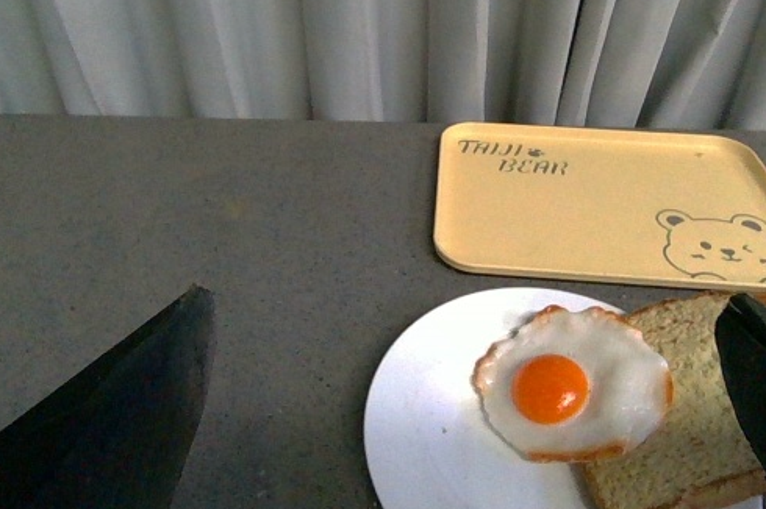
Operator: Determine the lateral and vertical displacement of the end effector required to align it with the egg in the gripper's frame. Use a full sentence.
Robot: To line the gripper up with the egg, it should move 7.9 centimeters to the right and 19.1 centimeters down.
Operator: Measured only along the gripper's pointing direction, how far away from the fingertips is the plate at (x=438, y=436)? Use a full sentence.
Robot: In the gripper's forward direction, the gap from the tips to the plate measures 15.5 centimeters.
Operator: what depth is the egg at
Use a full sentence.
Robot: Along the camera's viewing axis, the egg is 33.0 centimeters out.
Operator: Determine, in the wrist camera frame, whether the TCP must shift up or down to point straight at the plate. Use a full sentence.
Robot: In the wrist camera image, pointing straight at the plate requires the gripper to move down.
